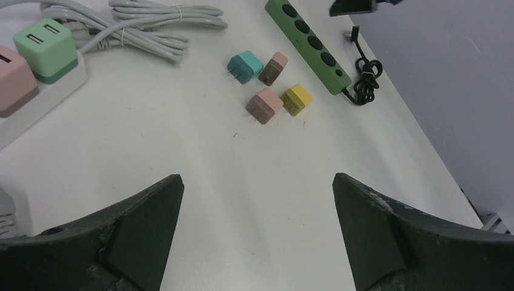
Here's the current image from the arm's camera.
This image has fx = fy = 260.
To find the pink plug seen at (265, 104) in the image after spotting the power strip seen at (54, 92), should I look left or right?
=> right
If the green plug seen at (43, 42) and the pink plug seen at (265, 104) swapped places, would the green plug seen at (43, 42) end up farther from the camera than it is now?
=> yes
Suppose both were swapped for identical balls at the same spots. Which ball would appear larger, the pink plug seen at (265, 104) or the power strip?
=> the power strip
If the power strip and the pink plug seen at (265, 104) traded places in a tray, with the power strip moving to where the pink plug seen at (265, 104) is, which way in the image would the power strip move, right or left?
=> right
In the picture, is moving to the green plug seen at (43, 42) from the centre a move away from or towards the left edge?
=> towards
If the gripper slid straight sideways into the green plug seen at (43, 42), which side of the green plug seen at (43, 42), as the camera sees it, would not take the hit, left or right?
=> left
